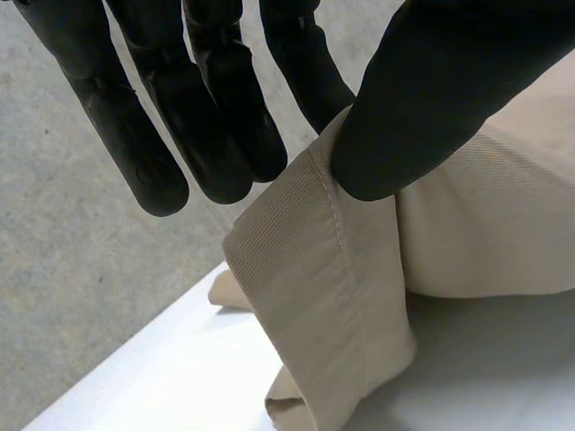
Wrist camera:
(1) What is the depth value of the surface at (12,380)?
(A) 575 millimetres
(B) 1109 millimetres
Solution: A
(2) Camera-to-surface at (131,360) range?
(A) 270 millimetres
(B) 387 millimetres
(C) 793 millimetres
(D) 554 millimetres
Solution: D
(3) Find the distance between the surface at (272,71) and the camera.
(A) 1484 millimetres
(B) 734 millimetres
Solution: B
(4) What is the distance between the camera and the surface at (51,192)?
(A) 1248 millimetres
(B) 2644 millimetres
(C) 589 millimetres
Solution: C
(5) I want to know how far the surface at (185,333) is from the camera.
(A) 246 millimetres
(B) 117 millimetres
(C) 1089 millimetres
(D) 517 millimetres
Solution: D
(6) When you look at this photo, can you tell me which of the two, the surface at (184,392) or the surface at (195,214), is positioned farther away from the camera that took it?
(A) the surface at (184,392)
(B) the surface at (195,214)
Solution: B
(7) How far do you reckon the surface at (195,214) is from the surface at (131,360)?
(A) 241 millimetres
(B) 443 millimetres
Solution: A
